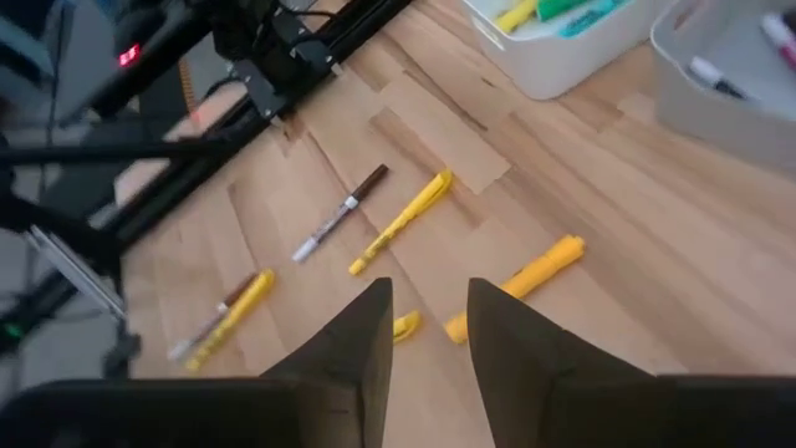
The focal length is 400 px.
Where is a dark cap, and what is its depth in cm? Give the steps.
Location: (372, 182)
Opposite edges: (355, 198), (386, 168)
Apparent size = √((386 − 355)² + (198 − 168)²) = 43 px
Actual size ≈ 4.5 cm
Depth = focal length × actual size ÷ apparent size = 400 × 4.5 ÷ 43 = 41.9 cm
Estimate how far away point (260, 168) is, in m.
0.525
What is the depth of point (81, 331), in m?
0.544
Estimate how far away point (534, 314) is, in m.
0.082
